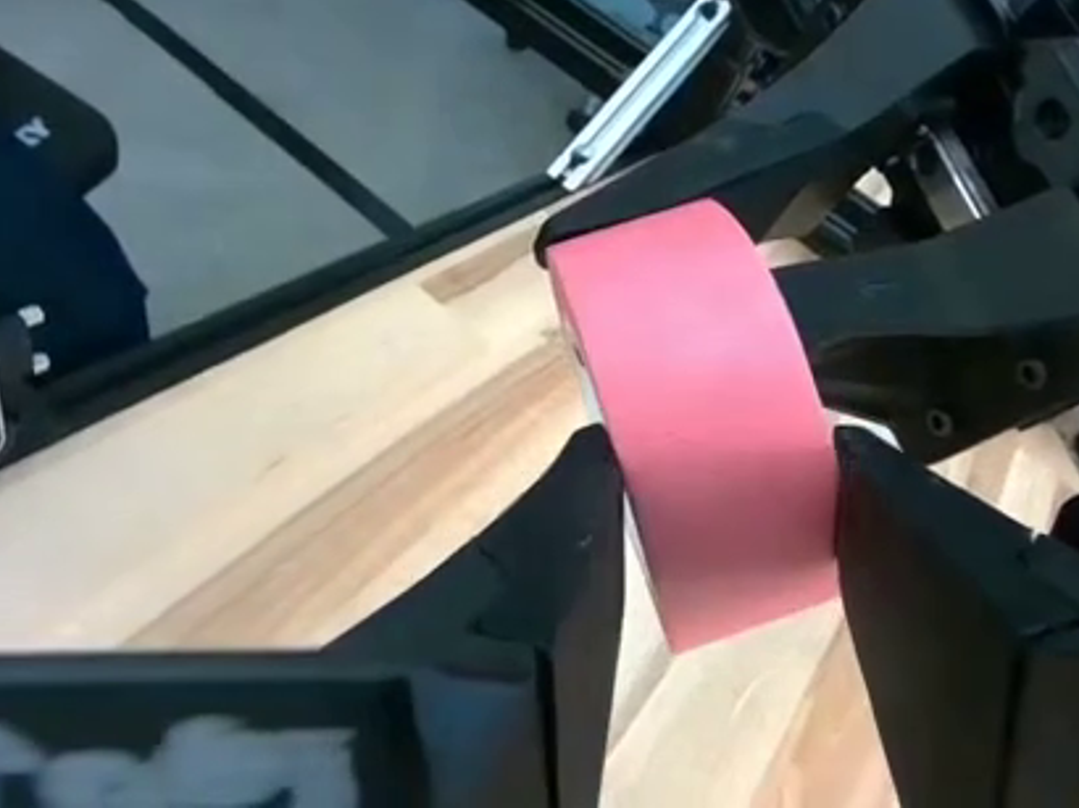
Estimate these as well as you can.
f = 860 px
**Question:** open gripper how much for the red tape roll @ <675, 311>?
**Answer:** Just about 2.4 cm.

